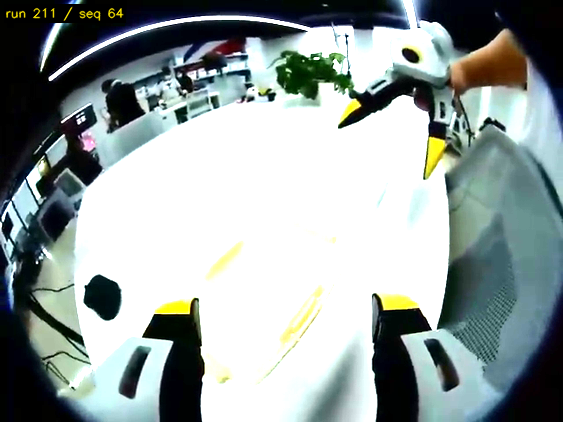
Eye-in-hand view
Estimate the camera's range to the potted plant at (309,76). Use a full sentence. From where the picture was taken, the potted plant at (309,76) is about 638 millimetres away.
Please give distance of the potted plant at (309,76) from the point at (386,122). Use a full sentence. Measured point to point, the potted plant at (309,76) and the point at (386,122) are 379 millimetres apart.
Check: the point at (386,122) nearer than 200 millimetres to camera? No
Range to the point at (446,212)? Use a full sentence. The distance between the lens and the point at (446,212) is 227 millimetres.
